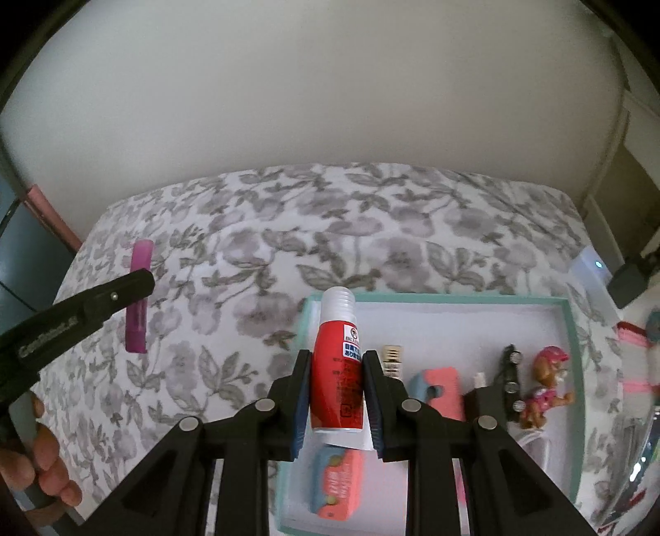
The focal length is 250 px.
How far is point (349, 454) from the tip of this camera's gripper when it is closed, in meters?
0.11

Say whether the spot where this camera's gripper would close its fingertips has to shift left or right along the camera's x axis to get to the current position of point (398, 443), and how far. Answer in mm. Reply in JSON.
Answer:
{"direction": "right", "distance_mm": 19}

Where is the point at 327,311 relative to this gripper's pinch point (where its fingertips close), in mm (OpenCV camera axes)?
(-5, -26, 2)

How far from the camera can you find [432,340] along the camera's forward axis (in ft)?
0.76

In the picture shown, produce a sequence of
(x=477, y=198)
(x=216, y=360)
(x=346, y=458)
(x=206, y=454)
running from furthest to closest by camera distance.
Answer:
(x=477, y=198), (x=216, y=360), (x=346, y=458), (x=206, y=454)

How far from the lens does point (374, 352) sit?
118 millimetres

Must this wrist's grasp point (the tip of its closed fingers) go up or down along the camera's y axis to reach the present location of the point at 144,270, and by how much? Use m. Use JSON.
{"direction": "up", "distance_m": 0.049}

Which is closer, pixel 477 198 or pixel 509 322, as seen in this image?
pixel 509 322

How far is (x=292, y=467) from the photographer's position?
18.9 centimetres

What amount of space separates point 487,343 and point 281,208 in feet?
1.08

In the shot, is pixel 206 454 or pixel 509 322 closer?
pixel 206 454

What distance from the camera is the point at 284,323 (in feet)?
0.89

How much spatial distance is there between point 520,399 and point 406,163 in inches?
16.23

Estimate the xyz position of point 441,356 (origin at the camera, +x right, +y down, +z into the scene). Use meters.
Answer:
(0.103, 0.063, 0.224)

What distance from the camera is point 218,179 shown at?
0.45 m

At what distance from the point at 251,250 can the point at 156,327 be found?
0.18 metres

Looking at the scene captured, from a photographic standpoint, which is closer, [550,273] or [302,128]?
[550,273]

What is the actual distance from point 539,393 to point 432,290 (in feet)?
0.52

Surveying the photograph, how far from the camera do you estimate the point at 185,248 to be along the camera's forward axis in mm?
364

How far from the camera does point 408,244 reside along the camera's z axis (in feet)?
0.92

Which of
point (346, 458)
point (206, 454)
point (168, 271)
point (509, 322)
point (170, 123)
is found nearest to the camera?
point (206, 454)

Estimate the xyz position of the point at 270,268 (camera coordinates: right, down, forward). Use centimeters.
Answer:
(-8.0, -2.8, 31.1)

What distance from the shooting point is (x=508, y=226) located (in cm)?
28.9

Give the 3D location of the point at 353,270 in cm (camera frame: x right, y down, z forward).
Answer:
(2.1, -2.3, 29.1)

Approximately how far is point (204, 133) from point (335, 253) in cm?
41.4

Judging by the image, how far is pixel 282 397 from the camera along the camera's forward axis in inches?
3.48

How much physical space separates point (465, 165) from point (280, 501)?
54.8 cm
